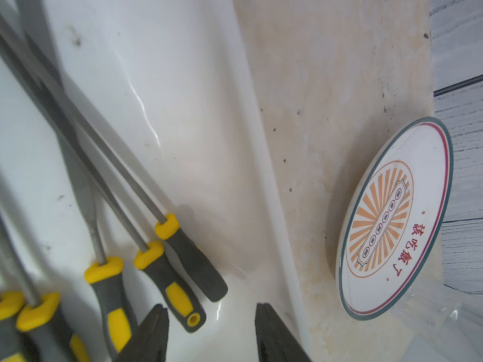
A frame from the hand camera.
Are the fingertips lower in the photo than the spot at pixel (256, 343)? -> No.
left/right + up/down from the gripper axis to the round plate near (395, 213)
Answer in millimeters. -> 198 mm to the right, then 34 mm down.
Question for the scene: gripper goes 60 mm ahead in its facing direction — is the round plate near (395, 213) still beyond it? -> yes
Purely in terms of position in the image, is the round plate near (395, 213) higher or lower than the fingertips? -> Higher.
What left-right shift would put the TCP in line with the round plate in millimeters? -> 198 mm to the right.
